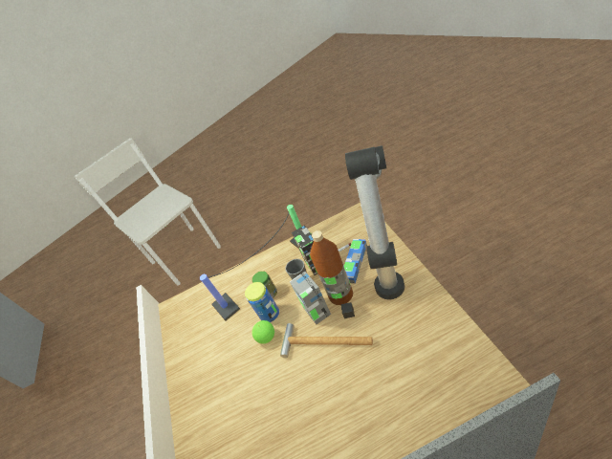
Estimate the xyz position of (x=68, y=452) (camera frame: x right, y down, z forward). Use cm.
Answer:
(-125.1, 117.5, 209.5)

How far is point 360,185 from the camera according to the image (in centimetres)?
111.1

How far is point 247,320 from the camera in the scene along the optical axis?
142.8 centimetres

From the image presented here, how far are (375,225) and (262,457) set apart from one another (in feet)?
2.348

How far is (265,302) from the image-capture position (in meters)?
1.321

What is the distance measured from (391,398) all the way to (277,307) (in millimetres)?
491

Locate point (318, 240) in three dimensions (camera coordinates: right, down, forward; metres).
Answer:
(0.038, 0.033, 1.177)

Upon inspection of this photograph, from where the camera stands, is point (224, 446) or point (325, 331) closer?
point (224, 446)

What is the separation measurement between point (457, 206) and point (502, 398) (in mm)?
1649

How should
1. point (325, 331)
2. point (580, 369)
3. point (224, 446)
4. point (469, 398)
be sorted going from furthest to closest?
1. point (580, 369)
2. point (325, 331)
3. point (224, 446)
4. point (469, 398)

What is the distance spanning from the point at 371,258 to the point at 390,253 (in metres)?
0.059

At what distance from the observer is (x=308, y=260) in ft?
4.668

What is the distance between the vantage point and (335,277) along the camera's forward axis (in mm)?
1257

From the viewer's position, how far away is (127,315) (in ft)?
8.797

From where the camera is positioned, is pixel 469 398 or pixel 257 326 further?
pixel 257 326

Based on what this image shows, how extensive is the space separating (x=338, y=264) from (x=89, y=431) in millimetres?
1844

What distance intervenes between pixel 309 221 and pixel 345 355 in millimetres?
1640

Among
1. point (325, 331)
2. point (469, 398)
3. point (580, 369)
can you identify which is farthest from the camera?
point (580, 369)

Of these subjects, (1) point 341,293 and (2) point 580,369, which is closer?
(1) point 341,293

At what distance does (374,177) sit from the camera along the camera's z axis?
43.48 inches

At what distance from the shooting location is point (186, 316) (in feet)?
5.005

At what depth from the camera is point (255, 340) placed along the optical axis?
1314 millimetres

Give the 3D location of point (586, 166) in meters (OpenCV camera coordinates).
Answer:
(1.700, -0.379, 2.411)
